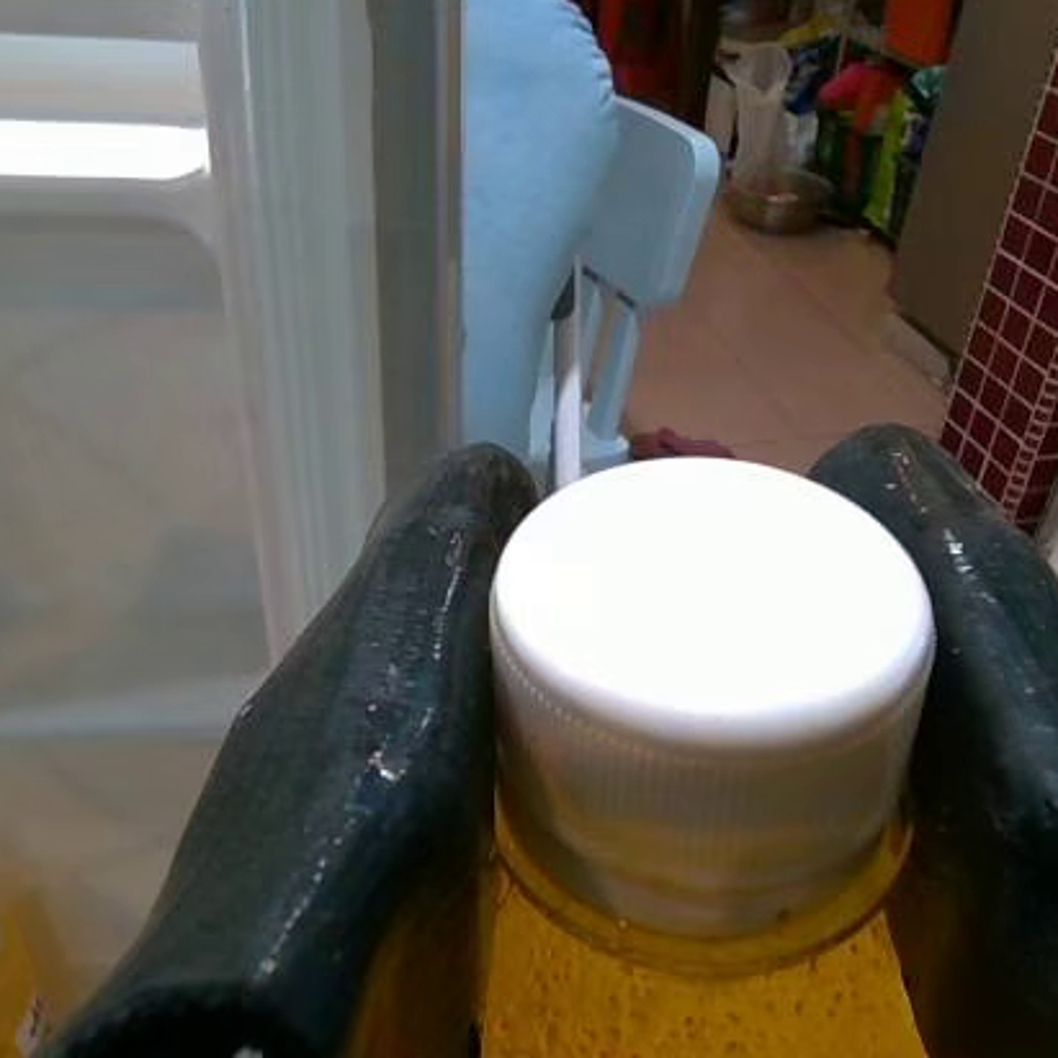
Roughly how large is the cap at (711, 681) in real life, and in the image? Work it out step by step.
Physical size: about 3.2 cm
Opposite edges: (711, 459), (711, 935)
Size in pixels = 935 - 459 = 476 px
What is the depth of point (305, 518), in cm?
32.8
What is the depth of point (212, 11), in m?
0.245
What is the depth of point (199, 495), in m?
0.390
